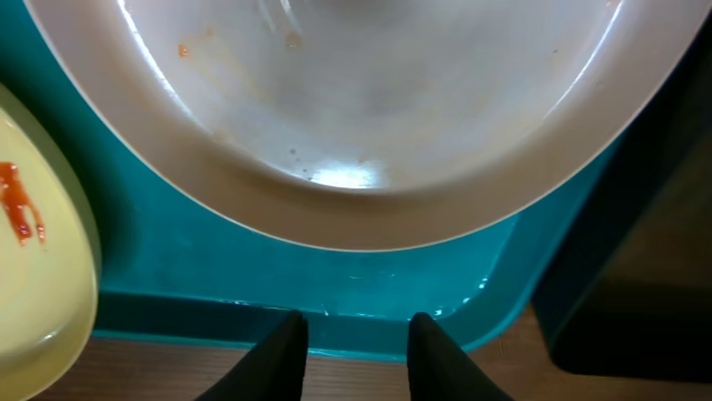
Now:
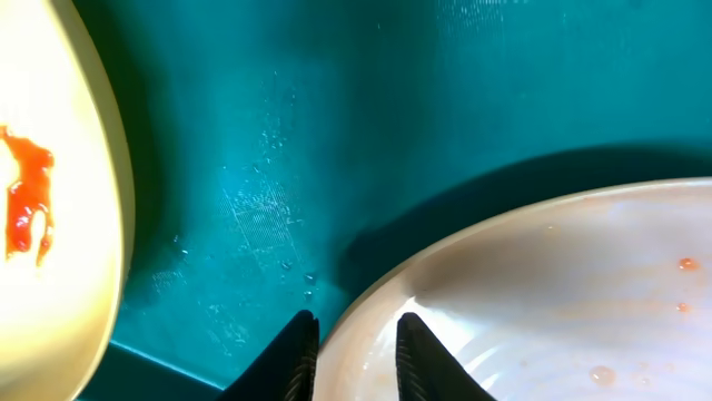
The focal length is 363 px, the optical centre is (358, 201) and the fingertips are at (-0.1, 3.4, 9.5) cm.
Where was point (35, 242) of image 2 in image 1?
[32, 228]
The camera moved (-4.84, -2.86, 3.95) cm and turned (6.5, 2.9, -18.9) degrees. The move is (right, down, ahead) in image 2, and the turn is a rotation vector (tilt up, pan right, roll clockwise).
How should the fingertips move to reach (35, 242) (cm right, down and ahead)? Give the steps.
In image 1: (32, 228)
Lens distortion: small
With the camera's turn undone = (32, 228) rotated by (-6.5, -2.9, 18.9) degrees = (1, 155)
Parallax in y = 155 - 242 = -87 px
Pixels from centre = 155 - 201 = -46 px
Depth = (focal length · move down - pixels from centre · move ahead) / parallax = (363 · (-2.86) - (-46) · 3.95) / (-87) = (-1038.18 - (-181.7)) / (-87) = -856.48 / (-87) = 9.8 cm
Right of the camera = (x - centre x) · depth / focal length = (35 - 358) · 9.8 / 363 = -8.7 cm
Down from the camera = (y - centre y) · depth / focal length = (242 - 201) · 9.8 / 363 = 1.1 cm
Offset = (right, down, depth) - fingertips = (-8.7, 1.1, 9.8) - (-0.1, 3.4, 9.5) = (-8.6, -2.3, 0.3) cm
Between the fingers? no
